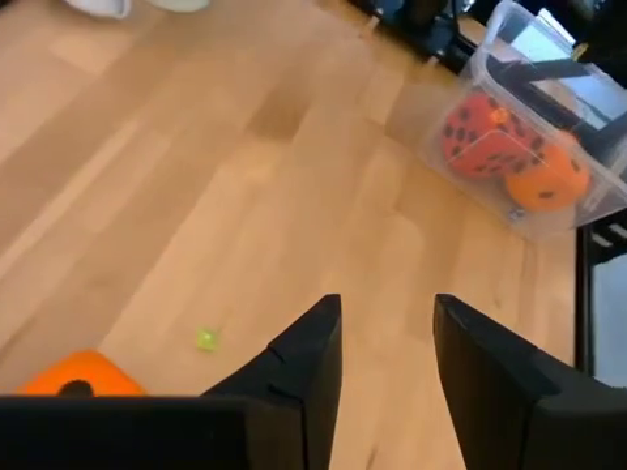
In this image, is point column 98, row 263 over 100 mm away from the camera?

yep

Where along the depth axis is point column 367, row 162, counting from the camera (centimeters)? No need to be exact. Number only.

50

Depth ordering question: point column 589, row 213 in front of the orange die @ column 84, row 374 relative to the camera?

nope

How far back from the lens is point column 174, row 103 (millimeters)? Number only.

441

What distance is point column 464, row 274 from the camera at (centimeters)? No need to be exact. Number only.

48

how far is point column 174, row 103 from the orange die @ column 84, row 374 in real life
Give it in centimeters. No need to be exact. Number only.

29

